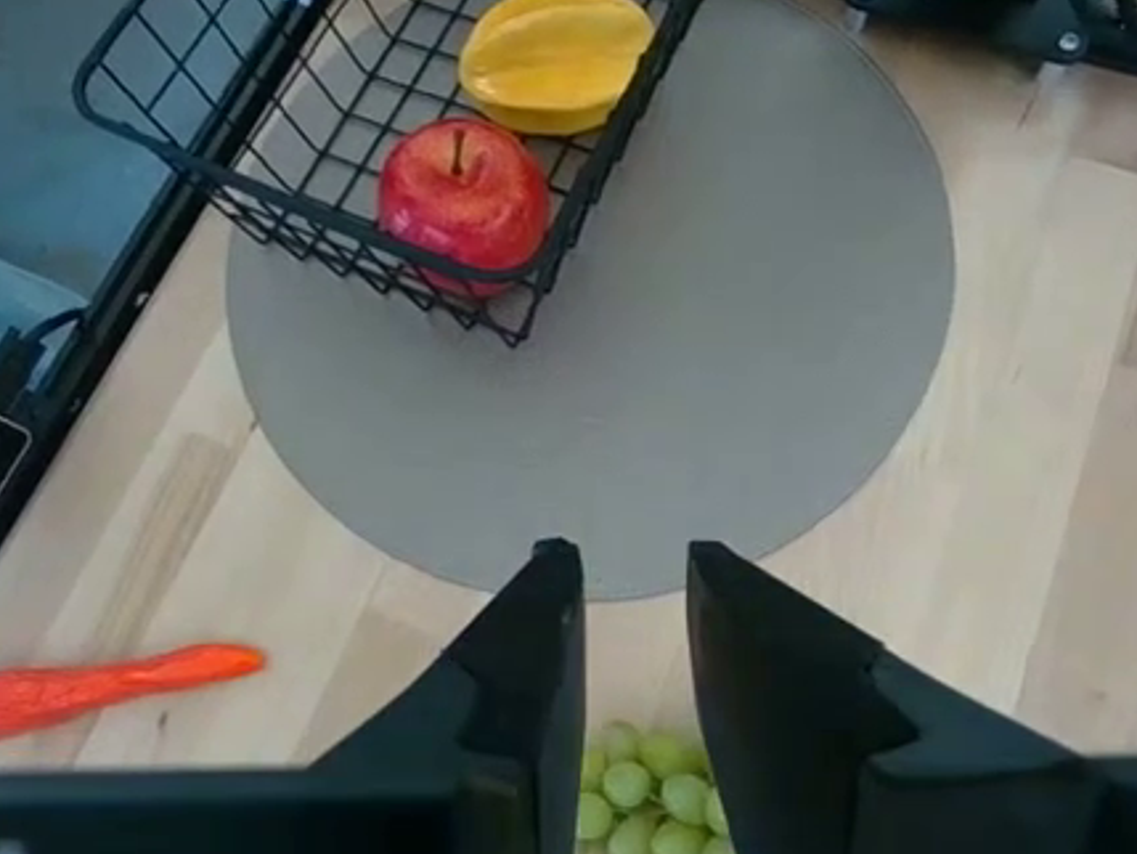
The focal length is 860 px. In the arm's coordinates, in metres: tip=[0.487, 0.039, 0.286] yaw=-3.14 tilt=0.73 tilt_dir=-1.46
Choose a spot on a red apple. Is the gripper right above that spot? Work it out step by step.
Red apple: at (462, 186)
Where the gripper would land: (643, 719)
Offset right in the picture ≈ -0.075 m
Offset up in the picture ≈ 0.222 m
Picture right, in the arm's axes = (cos(yaw), sin(yaw)) = (cos(-3.14), sin(-3.14)) = (-1.000, -0.002)
Picture up, in the arm's axes = (-sin(yaw), cos(yaw)) = (0.002, -1.000)
Move = offset right × picture right + offset up × picture up = -0.075 × (-1.000, -0.002) + 0.222 × (0.002, -1.000) = (0.075, -0.222) m
New position = tip + move = (0.487, 0.039) + (0.075, -0.222) = (0.562, -0.183) m
Distance to move = √(0.075² + (-0.222)²) = 0.234 m
Lined up (within 0.02 m)? 0.234 ≥ 0.02, so no
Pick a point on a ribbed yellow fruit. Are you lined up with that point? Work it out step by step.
Ribbed yellow fruit: at (555, 46)
Where the gripper would land: (643, 719)
Offset right in the picture ≈ -0.035 m
Offset up in the picture ≈ 0.316 m
Picture right, in the arm's axes = (cos(yaw), sin(yaw)) = (cos(-3.14), sin(-3.14)) = (-1.000, -0.002)
Picture up, in the arm's axes = (-sin(yaw), cos(yaw)) = (0.002, -1.000)
Move = offset right × picture right + offset up × picture up = -0.035 × (-1.000, -0.002) + 0.316 × (0.002, -1.000) = (0.036, -0.316) m
New position = tip + move = (0.487, 0.039) + (0.036, -0.316) = (0.523, -0.277) m
Distance to move = √(0.036² + (-0.316)²) = 0.318 m
Lined up (within 0.02 m)? 0.318 ≥ 0.02, so no
